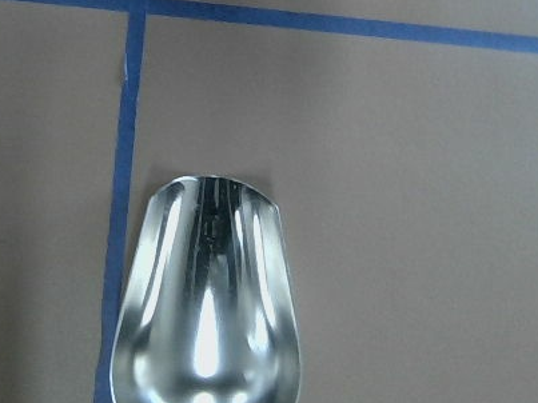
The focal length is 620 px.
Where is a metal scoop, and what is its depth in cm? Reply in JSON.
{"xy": [207, 351], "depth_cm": 32.5}
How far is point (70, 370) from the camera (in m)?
0.34
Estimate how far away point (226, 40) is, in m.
0.35
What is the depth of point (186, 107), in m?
0.35
